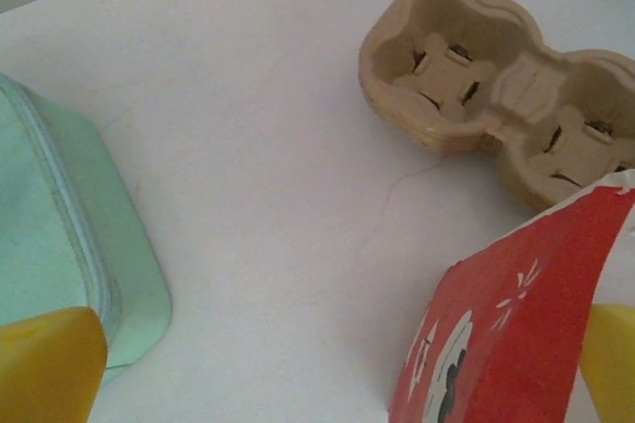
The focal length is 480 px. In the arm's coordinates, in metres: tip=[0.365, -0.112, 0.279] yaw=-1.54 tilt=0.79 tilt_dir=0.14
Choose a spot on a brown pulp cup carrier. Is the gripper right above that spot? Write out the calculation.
Brown pulp cup carrier: pixel (460, 70)
Going straight down, the gripper lands at: (381, 322)
Error right in the picture ≈ 0.066 m
Error up in the picture ≈ 0.172 m
Picture right, in the arm's axes = (cos(yaw), sin(yaw)) = (cos(-1.54), sin(-1.54)) = (0.031, -1.000)
Picture up, in the arm's axes = (-sin(yaw), cos(yaw)) = (1.000, 0.031)
Move = error right × picture right + error up × picture up = 0.066 × (0.031, -1.000) + 0.172 × (1.000, 0.031) = (0.174, -0.061) m
Target = tip + move = (0.365, -0.112) + (0.174, -0.061) = (0.539, -0.173) m
Distance to move = √(0.174² + (-0.061)²) = 0.184 m
Lined up (within 0.02 m)? 0.184 ≥ 0.02, so no
